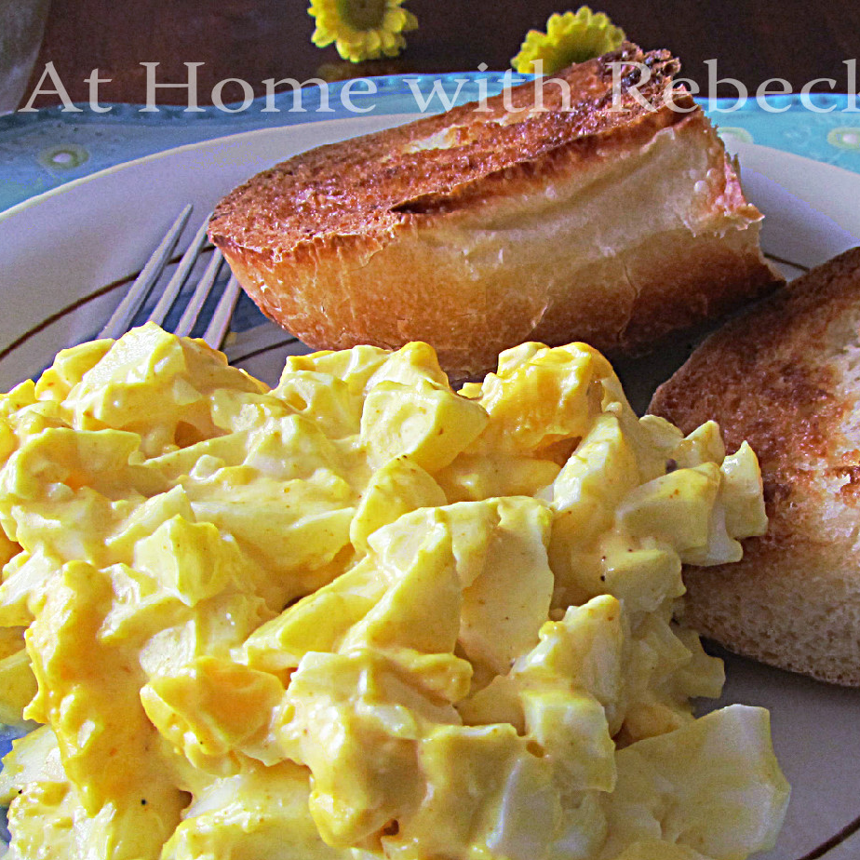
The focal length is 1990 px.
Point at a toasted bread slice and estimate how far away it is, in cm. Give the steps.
Pixel: (506, 221)
Edges: (228, 256), (739, 195)
Apparent span = √((739 − 228)² + (256 − 195)²) = 515 px
Real span ≈ 7.7 cm
Distance from the camera = focal length × real span ÷ apparent span = 1990 × 7.7 ÷ 515 = 29.8 cm
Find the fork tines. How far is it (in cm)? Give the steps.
Pixel: (177, 285)
Edges: (99, 336), (219, 252)
Apparent span = √((219 − 99)² + (336 − 252)²) = 146 px
Real span ≈ 2.3 cm
Distance from the camera = focal length × real span ÷ apparent span = 1990 × 2.3 ÷ 146 = 31.3 cm
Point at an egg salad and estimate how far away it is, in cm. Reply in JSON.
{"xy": [369, 665], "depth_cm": 21.6}
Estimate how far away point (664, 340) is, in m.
0.32
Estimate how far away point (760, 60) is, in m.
0.43
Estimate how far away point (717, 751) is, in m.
0.23
